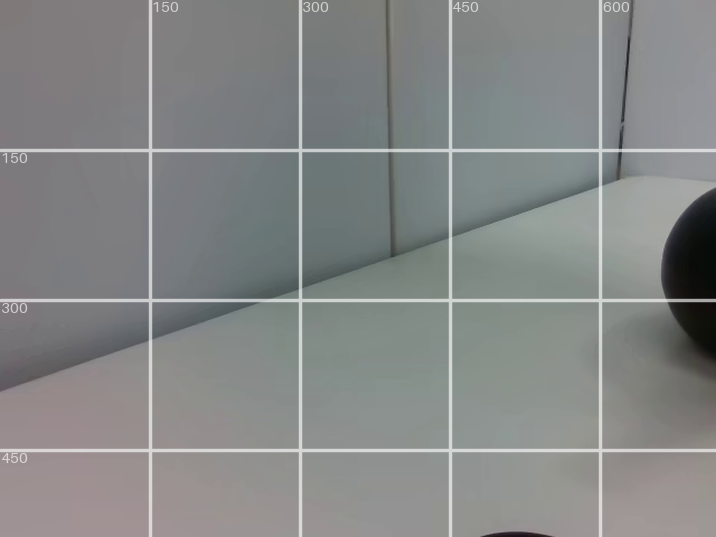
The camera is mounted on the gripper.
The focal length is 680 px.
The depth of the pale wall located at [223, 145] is 17 in.
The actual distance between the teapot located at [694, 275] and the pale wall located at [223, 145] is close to 11 in.
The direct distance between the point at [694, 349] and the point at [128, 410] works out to 12 in.
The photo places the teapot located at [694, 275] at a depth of 13 in.
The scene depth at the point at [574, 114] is 29 in.
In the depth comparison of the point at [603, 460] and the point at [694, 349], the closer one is the point at [603, 460].
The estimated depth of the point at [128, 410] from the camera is 13 in.
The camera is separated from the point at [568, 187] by 30 in.
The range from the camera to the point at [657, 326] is 16 in.
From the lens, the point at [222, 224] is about 17 in away.
